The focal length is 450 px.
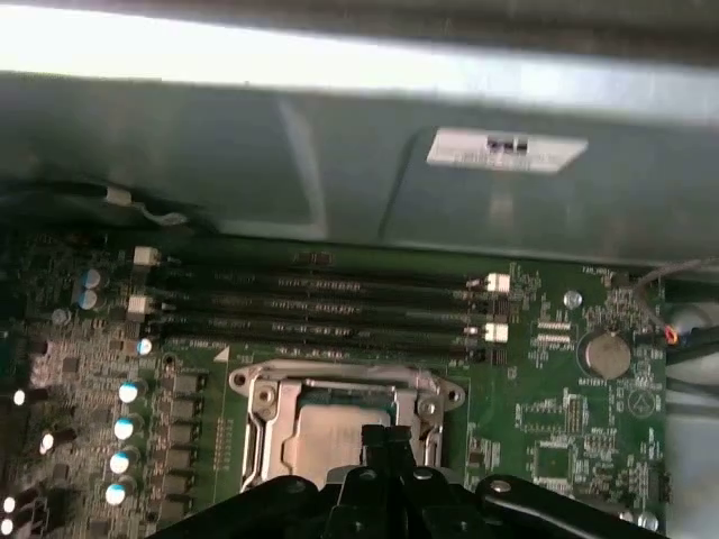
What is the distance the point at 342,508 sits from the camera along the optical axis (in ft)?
0.307

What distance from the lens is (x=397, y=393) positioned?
188 mm

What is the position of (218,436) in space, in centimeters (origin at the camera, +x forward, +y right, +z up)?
(19.1, -5.9, -7.0)

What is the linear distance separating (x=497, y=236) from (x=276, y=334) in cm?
10.0

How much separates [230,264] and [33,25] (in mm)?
149

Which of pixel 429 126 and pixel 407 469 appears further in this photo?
pixel 407 469

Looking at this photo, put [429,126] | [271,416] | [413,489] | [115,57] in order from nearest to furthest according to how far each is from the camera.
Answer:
[115,57]
[429,126]
[413,489]
[271,416]

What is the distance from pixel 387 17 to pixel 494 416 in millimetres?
179

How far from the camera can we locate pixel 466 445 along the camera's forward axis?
0.193 meters

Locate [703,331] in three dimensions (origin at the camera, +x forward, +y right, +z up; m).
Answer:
(0.211, 0.166, -0.027)

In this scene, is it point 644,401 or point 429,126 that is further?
point 644,401

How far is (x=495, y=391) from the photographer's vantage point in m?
0.196

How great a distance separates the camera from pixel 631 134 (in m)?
0.081

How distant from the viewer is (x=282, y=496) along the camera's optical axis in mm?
102

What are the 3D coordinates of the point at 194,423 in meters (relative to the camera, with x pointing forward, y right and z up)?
(0.190, -0.069, -0.064)

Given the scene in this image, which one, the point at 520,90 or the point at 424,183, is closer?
the point at 520,90

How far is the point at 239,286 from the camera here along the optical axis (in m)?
0.198

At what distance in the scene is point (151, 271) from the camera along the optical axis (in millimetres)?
184

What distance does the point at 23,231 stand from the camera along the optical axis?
199mm

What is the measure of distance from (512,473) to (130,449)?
0.164 meters

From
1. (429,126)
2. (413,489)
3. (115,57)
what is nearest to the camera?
(115,57)

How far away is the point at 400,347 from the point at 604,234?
92 millimetres

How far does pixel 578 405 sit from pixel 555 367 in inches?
0.76
